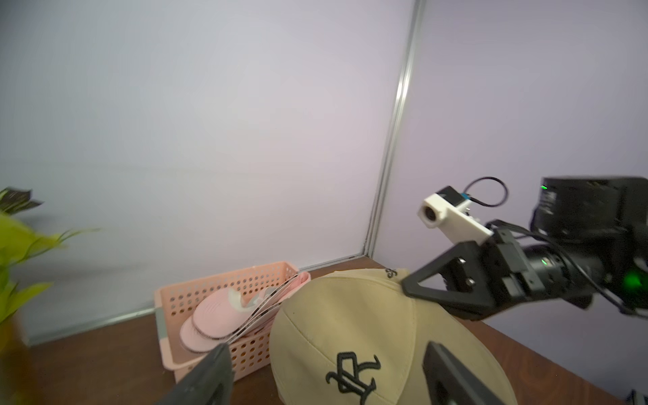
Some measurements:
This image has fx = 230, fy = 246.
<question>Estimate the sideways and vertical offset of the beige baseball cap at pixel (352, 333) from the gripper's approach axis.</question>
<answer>Right by 2.5 centimeters, down by 9.1 centimeters.</answer>
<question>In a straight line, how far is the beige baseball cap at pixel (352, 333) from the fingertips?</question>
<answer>12.3 centimeters.</answer>
